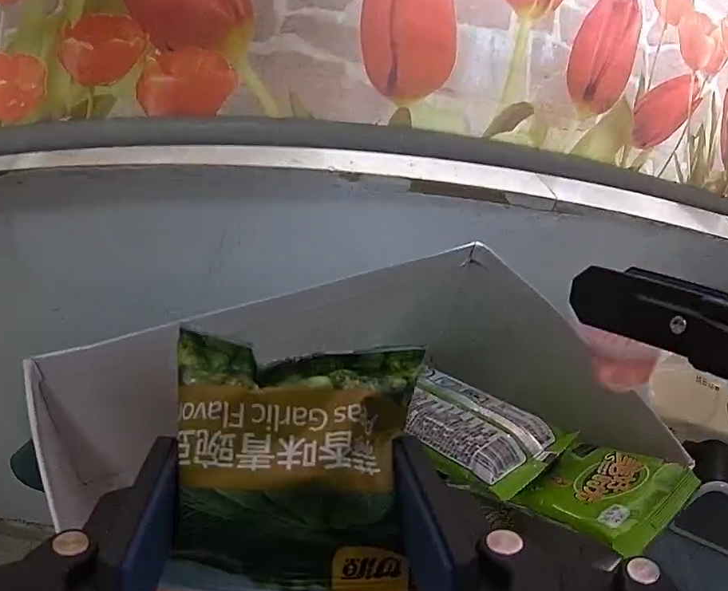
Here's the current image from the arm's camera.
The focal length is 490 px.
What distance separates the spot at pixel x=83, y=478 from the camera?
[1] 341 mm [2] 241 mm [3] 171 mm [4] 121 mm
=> [2] 241 mm
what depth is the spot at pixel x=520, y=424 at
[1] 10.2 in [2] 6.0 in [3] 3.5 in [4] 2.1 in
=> [1] 10.2 in
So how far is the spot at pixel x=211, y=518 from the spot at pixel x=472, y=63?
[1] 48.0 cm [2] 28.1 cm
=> [2] 28.1 cm
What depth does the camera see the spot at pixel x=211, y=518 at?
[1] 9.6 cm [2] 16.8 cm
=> [1] 9.6 cm
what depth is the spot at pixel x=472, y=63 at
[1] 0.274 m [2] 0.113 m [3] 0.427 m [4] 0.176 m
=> [1] 0.274 m
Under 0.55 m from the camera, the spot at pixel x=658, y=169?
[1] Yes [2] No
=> [1] Yes
